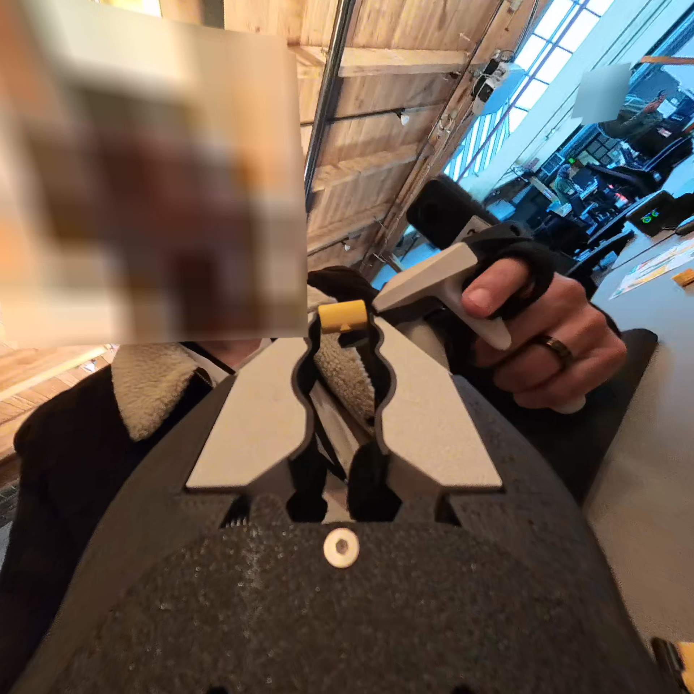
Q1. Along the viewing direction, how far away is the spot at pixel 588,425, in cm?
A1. 24.6

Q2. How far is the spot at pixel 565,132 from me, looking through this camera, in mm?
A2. 4904

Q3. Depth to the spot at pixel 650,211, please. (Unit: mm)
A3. 664

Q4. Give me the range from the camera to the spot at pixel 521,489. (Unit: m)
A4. 0.062

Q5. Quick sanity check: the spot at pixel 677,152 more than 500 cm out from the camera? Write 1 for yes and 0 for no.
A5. 0

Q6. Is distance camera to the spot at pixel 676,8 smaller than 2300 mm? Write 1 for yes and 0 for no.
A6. 0

